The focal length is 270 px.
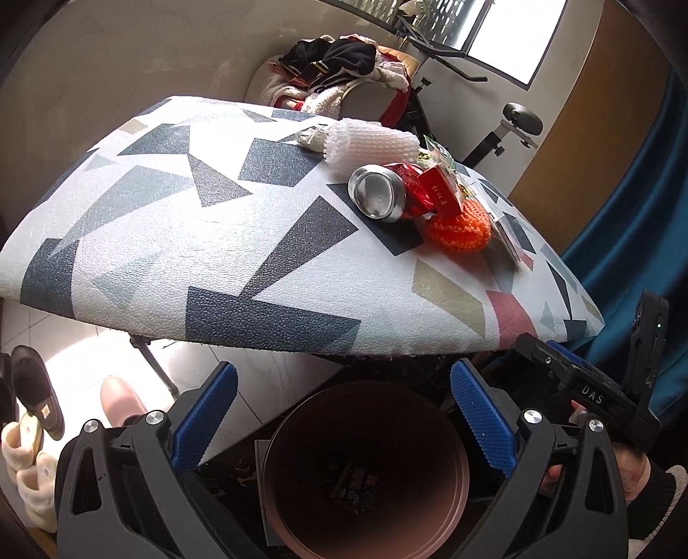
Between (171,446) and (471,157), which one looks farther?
(471,157)

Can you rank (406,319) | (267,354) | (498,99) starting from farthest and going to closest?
(498,99) → (267,354) → (406,319)

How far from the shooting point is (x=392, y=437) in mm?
385

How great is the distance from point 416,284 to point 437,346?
0.192 feet

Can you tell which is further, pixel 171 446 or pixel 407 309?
pixel 407 309

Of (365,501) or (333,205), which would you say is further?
(365,501)

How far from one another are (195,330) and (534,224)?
37.86 inches

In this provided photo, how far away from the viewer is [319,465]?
0.369m

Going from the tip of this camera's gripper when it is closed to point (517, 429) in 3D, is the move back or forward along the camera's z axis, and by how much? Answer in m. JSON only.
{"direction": "back", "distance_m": 0.068}

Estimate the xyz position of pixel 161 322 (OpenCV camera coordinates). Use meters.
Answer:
(-0.115, 0.023, 0.139)

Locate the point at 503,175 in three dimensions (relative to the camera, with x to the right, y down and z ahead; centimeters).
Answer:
(82.5, -56.4, 108.0)

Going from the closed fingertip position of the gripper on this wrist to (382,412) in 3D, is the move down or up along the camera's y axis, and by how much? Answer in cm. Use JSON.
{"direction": "down", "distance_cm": 15.7}

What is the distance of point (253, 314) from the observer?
16.2 centimetres

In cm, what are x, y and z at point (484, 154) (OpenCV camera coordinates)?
(65.9, -60.6, 98.3)

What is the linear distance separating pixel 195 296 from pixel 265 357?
1.767ft

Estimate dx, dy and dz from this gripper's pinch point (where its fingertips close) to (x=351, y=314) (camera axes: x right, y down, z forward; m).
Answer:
(0.007, -0.015, 0.055)

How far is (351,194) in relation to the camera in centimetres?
26.8

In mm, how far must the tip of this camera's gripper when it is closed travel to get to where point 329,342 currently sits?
42

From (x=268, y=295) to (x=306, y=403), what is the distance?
0.552 feet

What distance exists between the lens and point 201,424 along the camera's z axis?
0.074m

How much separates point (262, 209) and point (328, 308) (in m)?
0.118

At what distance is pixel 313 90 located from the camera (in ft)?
2.730

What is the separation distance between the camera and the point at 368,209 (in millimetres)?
263

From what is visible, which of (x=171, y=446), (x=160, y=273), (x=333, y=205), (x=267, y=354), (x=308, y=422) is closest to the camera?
(x=171, y=446)

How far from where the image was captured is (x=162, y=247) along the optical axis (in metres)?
0.167

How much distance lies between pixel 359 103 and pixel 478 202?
770 mm

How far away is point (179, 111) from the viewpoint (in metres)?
0.359
